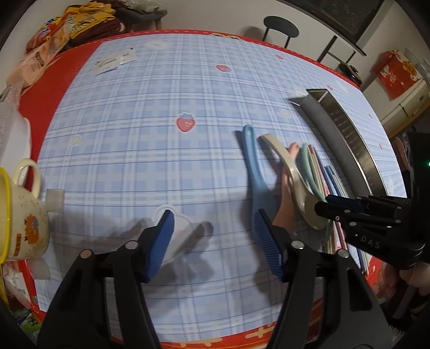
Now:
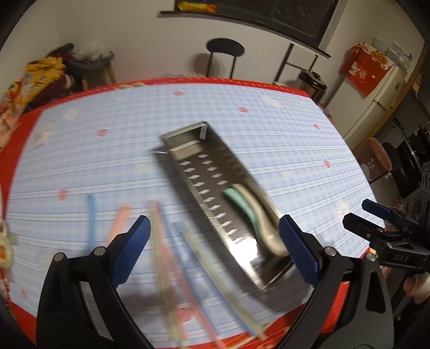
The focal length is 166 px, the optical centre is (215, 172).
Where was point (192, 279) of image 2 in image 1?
hidden
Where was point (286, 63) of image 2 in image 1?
[327, 52]
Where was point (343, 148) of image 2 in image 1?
[386, 138]
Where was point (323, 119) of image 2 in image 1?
[372, 111]
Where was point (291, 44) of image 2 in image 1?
[335, 36]
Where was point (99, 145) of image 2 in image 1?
[226, 79]
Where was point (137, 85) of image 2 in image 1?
[234, 38]
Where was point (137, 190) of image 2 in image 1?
[290, 132]
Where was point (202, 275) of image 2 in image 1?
hidden
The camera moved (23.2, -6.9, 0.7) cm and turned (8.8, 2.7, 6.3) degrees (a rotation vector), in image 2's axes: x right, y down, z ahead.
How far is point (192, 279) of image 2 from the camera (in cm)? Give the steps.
Same point in image 1: hidden, so can't triangulate
Estimated depth ≈ 19.6 cm
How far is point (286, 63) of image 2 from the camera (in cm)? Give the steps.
Same point in image 1: (327, 52)
Lens distortion: too large to triangulate
Estimated depth ≈ 116.0 cm
